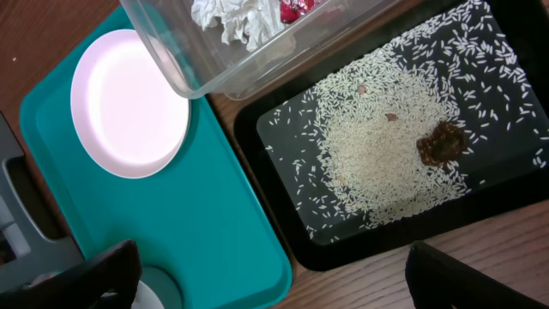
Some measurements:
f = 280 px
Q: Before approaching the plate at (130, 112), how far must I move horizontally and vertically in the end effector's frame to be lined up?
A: 19.0 centimeters to the left; 3.3 centimeters down.
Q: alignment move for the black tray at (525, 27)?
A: 21.6 centimeters to the right; 7.1 centimeters up.
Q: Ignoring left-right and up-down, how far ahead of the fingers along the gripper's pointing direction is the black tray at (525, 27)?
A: 19.0 centimeters.
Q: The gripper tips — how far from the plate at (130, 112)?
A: 34.4 centimeters.
